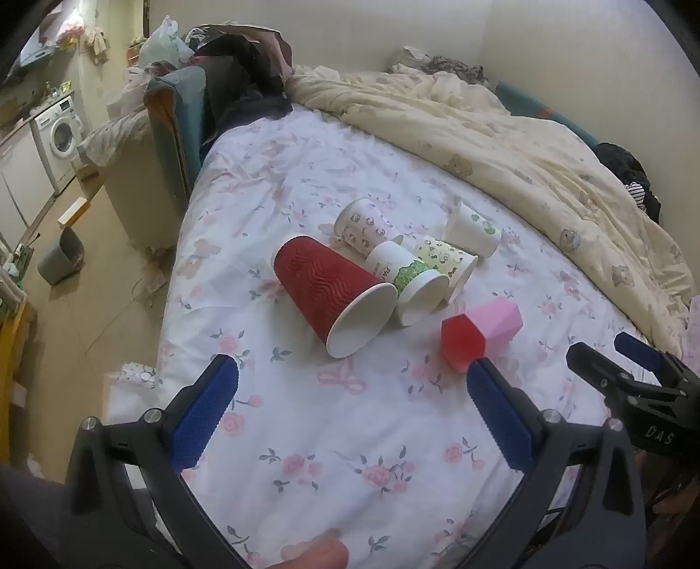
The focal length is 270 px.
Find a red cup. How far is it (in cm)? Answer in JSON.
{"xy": [346, 305], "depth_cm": 21.5}
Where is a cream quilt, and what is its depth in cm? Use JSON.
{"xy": [533, 164], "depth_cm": 55.4}
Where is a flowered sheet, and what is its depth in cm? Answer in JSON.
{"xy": [372, 449], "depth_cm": 20.8}
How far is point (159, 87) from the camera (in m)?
0.269
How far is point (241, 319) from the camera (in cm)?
27.1
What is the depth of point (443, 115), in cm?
67.5
